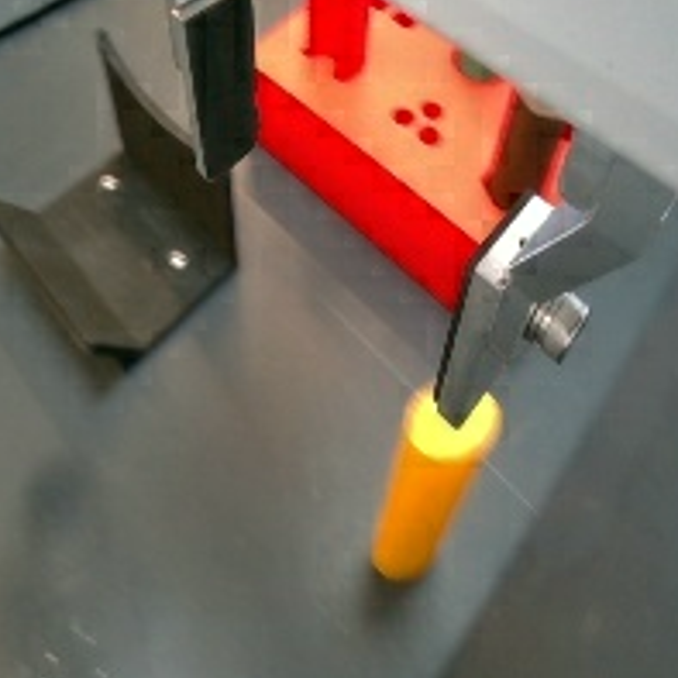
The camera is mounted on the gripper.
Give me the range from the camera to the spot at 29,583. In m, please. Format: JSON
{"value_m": 0.251}
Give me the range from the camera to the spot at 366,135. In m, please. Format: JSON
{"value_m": 0.340}
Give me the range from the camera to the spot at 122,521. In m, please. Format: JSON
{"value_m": 0.268}
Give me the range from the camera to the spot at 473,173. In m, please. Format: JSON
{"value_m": 0.331}
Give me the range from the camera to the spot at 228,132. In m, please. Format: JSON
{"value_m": 0.159}
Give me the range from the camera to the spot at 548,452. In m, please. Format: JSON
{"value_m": 0.307}
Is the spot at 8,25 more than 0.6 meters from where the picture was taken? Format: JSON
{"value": false}
